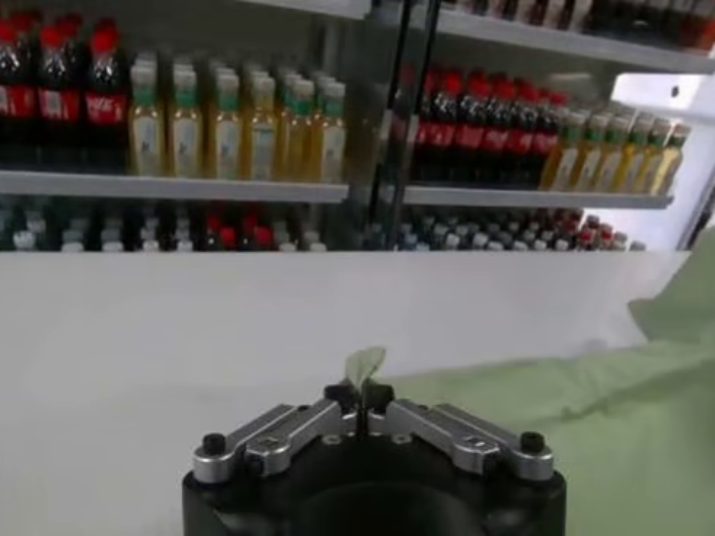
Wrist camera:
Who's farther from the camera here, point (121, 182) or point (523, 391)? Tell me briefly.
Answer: The more distant is point (121, 182).
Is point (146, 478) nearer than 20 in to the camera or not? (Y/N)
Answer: Y.
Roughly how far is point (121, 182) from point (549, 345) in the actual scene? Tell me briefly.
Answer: ~30.1 in
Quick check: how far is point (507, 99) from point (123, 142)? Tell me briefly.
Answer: They're about 32.6 in apart.
